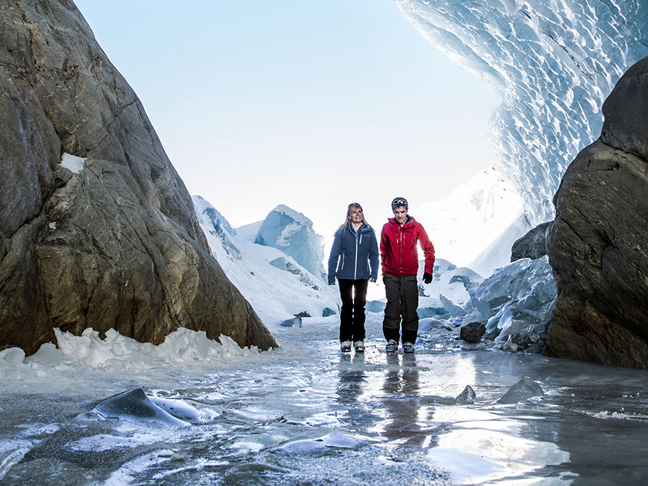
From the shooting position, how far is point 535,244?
48.6 feet

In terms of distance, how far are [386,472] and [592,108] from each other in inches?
516

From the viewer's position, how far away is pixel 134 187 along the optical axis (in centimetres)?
622

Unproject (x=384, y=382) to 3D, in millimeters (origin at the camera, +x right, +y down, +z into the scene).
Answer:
(396, 848, 4191)

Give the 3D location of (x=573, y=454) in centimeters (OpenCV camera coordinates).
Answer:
(72, 60, 190)

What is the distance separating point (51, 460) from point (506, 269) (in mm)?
12553

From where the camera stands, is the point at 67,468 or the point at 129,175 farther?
the point at 129,175

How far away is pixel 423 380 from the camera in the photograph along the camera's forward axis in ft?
14.2

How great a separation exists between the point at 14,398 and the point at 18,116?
2597mm

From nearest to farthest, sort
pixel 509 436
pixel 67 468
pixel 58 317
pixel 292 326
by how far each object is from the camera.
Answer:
pixel 67 468 < pixel 509 436 < pixel 58 317 < pixel 292 326

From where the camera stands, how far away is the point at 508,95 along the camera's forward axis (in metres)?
16.0

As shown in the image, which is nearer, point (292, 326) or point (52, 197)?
point (52, 197)

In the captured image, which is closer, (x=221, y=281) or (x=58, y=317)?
(x=58, y=317)

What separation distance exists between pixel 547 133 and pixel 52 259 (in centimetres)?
1303

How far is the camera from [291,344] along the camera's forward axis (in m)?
8.87

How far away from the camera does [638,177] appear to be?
4962mm

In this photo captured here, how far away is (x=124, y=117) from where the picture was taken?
6835mm

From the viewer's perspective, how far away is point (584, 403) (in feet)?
10.1

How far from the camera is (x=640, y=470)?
166cm

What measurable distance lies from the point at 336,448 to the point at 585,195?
4.12m

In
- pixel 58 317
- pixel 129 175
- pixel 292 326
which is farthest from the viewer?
pixel 292 326

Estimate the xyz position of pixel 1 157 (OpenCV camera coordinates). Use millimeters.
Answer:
(-2096, -591, 4464)

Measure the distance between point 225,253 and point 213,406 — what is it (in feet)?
50.6
